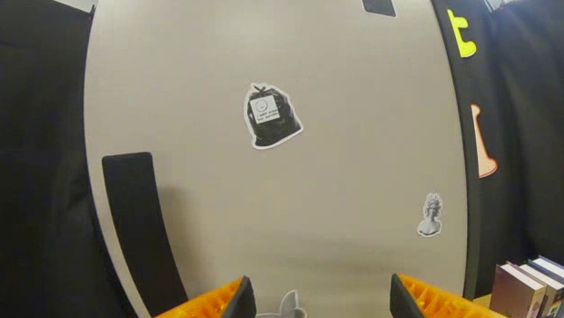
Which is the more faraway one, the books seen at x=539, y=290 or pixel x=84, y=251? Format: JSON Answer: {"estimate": "pixel x=84, y=251"}
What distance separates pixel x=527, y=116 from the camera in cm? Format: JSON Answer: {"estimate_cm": 81.7}
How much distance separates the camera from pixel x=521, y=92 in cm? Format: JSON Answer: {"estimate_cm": 83.5}
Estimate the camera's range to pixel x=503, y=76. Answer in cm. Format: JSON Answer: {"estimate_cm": 91.1}
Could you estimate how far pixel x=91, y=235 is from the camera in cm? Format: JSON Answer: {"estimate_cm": 87.2}
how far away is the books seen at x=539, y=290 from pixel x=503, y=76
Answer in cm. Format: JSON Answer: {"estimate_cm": 98.2}
